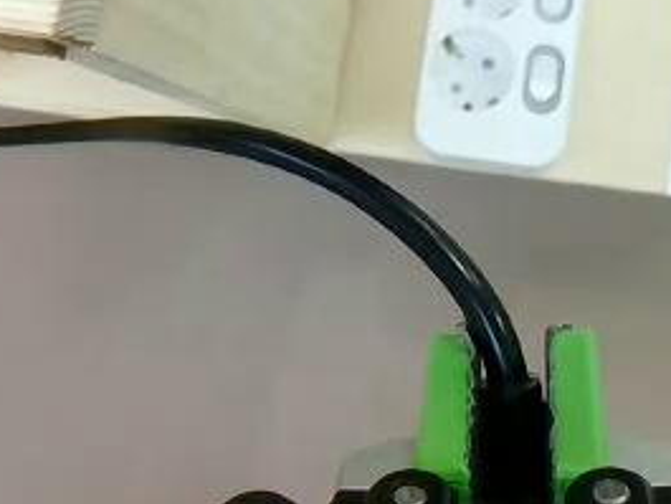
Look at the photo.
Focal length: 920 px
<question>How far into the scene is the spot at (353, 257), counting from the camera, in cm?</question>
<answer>50.2 centimetres.</answer>
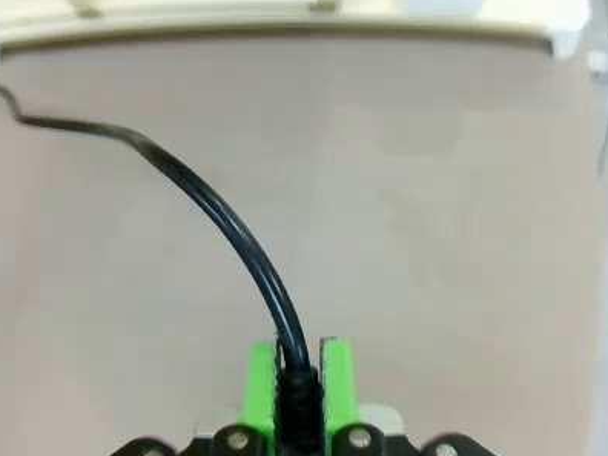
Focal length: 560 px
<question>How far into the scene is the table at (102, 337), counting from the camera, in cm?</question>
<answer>44.4 centimetres.</answer>
